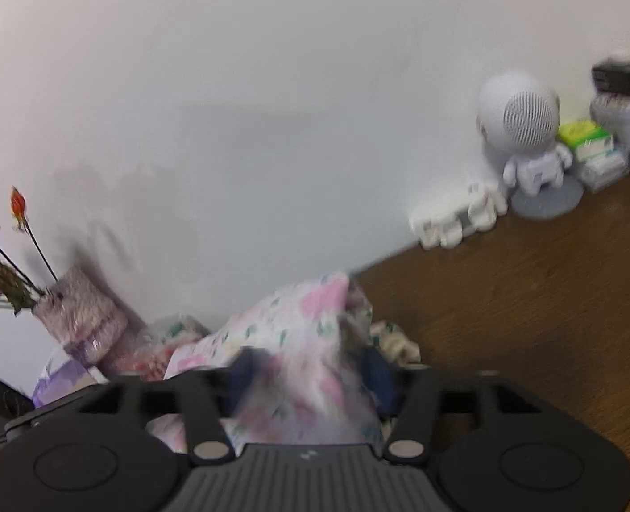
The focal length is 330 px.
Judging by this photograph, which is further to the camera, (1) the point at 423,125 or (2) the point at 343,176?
(2) the point at 343,176

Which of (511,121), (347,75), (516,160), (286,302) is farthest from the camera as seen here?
(347,75)

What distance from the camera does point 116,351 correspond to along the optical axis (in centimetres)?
47.7

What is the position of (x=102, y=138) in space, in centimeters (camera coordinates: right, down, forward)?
(-28.9, -16.5, 36.9)

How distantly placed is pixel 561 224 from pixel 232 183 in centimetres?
34.8

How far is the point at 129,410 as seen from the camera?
0.060 metres

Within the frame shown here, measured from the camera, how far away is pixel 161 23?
28.3cm

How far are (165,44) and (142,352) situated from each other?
41.7cm

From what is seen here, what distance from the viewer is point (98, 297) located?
0.482 metres

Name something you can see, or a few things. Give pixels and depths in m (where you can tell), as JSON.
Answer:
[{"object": "container", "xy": [628, 122]}, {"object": "white robot figurine", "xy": [530, 140], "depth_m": 0.232}]

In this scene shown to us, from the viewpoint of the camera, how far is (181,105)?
1.099ft

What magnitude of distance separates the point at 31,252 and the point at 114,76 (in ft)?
1.378

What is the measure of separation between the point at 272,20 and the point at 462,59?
19.3cm

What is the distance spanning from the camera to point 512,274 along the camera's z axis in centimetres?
23.4

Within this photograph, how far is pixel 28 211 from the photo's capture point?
0.460 m

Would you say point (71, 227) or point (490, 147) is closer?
point (490, 147)

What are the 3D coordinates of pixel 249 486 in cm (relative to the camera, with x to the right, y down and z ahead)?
(-1.0, 3.6, 4.2)

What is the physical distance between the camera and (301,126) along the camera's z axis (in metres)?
0.331
